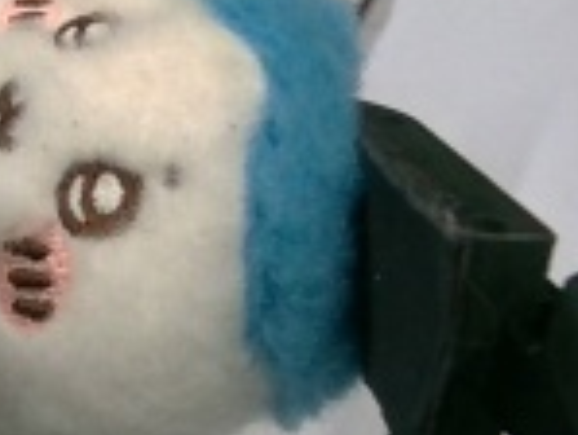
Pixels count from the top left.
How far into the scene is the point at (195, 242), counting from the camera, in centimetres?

9.3 cm

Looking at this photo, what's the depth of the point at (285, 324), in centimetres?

9.8 cm

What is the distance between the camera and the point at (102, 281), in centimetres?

9.1 cm

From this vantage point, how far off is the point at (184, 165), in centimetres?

9.2 cm

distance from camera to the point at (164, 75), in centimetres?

9.3 cm

